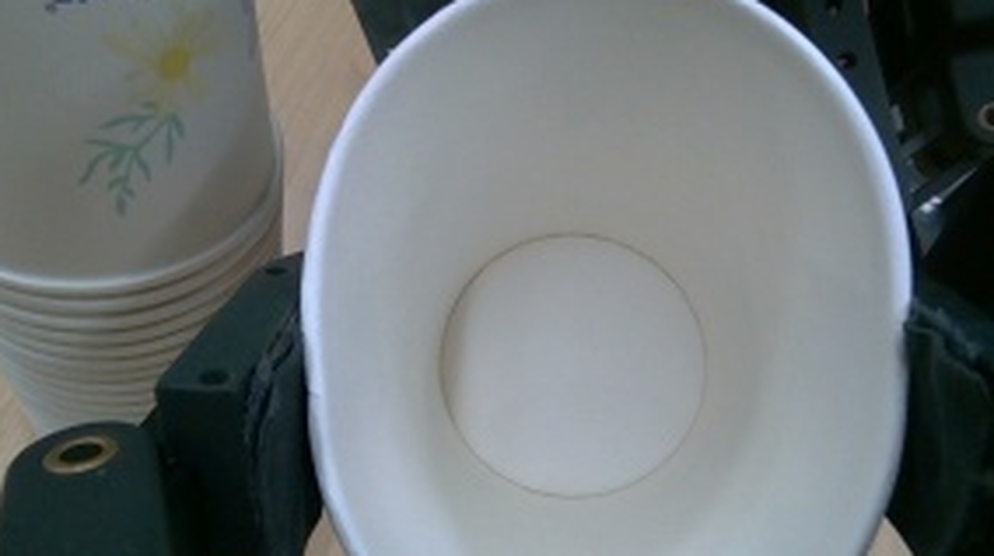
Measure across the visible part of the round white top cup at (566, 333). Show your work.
True size ~ 6.6 cm
Endpoints: (306, 333), (897, 333)
Apparent size = 897 - 306 = 591 px
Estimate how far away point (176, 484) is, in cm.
7.2
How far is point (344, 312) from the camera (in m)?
0.089
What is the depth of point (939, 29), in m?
0.122
